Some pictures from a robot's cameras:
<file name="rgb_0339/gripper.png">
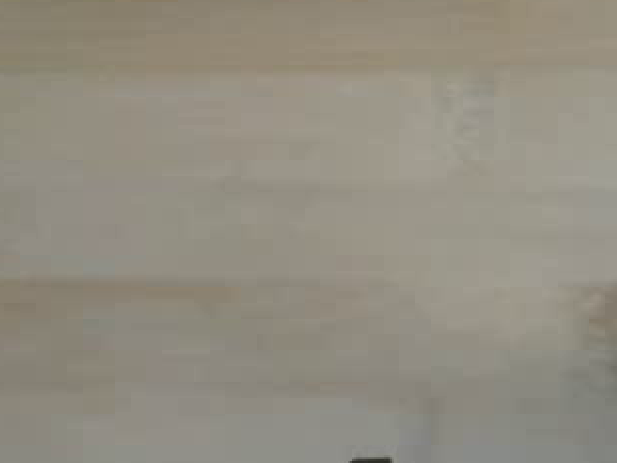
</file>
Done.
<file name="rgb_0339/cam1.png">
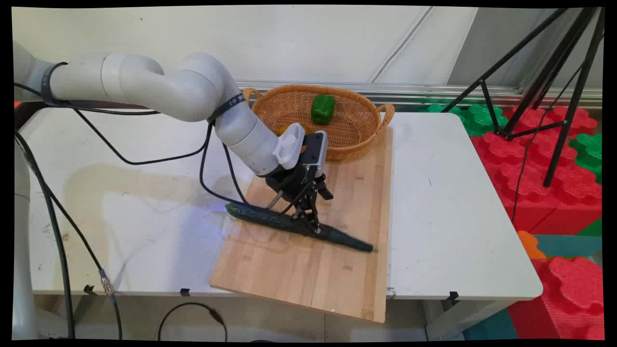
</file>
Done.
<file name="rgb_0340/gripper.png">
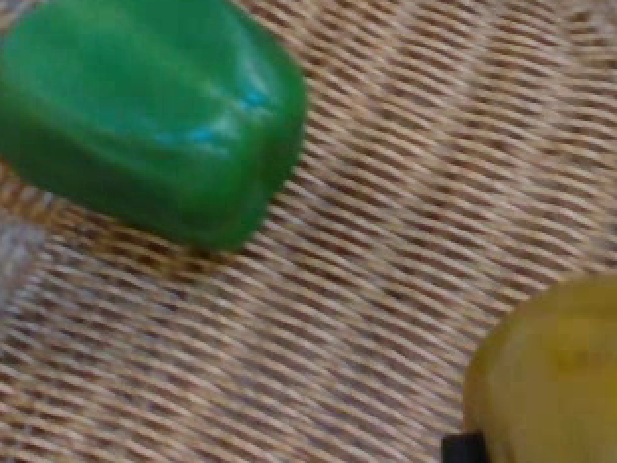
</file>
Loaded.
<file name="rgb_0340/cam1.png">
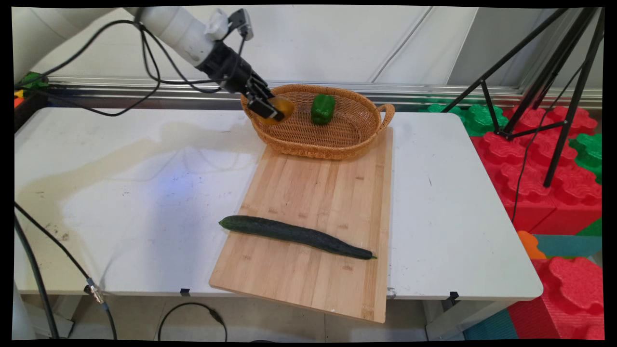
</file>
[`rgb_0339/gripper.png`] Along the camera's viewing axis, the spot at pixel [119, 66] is 27.5 centimeters out.
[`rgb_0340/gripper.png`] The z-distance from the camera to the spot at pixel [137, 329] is 36.7 centimeters.
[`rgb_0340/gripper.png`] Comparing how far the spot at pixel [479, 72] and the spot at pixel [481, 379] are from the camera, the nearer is the spot at pixel [481, 379].
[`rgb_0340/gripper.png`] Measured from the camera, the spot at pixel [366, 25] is 40.6 centimeters away.
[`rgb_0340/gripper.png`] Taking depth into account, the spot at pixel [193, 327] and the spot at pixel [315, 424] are 4.8 centimeters apart.
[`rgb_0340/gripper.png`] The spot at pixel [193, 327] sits 36.4 centimeters from the camera.
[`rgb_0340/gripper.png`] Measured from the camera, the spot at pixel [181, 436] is 35.1 centimeters away.
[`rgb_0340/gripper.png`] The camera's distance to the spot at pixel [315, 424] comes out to 34.8 centimeters.
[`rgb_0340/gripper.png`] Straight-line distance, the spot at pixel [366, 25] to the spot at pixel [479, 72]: 4.2 centimeters.
